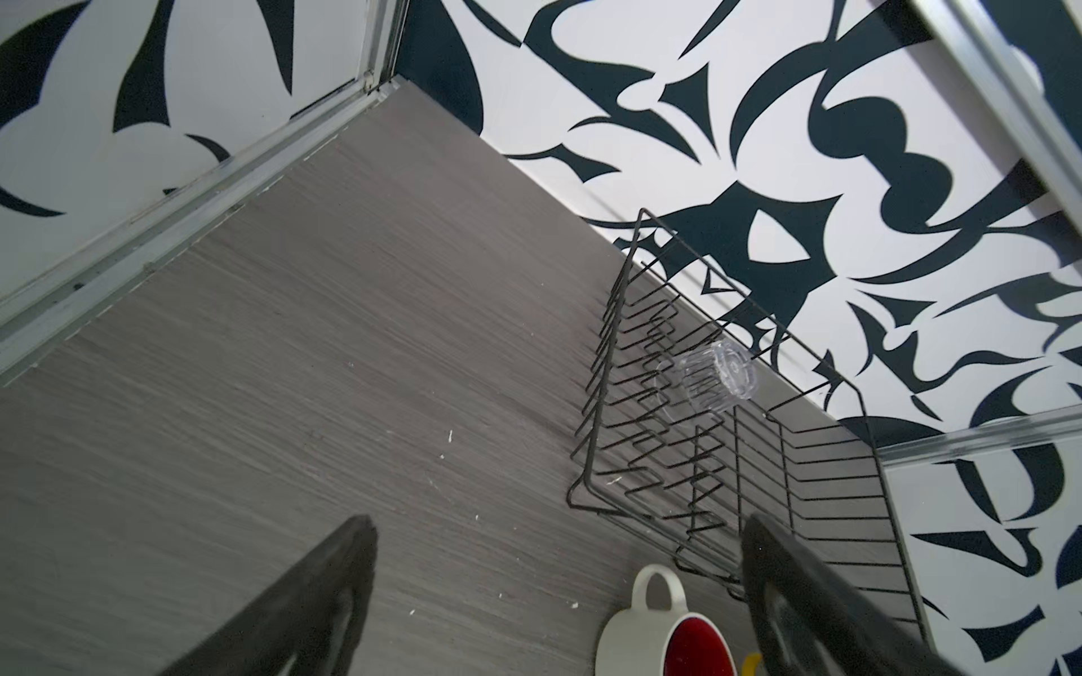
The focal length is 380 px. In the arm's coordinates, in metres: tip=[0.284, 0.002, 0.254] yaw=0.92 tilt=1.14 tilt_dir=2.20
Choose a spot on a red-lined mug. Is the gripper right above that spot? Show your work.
Red-lined mug: at (640, 651)
Going straight down, the gripper lands at: (369, 580)
Error right in the picture ≈ 0.193 m
Error up in the picture ≈ -0.044 m
Picture right, in the arm's axes = (cos(yaw), sin(yaw)) = (cos(0.92), sin(0.92)) = (0.606, 0.796)
Picture up, in the arm's axes = (-sin(yaw), cos(yaw)) = (-0.796, 0.606)
Move = error right × picture right + error up × picture up = 0.193 × (0.606, 0.796) + (-0.044) × (-0.796, 0.606) = (0.152, 0.127) m
New position = tip + move = (0.284, 0.002) + (0.152, 0.127) = (0.436, 0.129) m
Distance to move = √(0.152² + 0.127²) = 0.198 m
Lined up (within 0.02 m)? 0.198 ≥ 0.02, so no
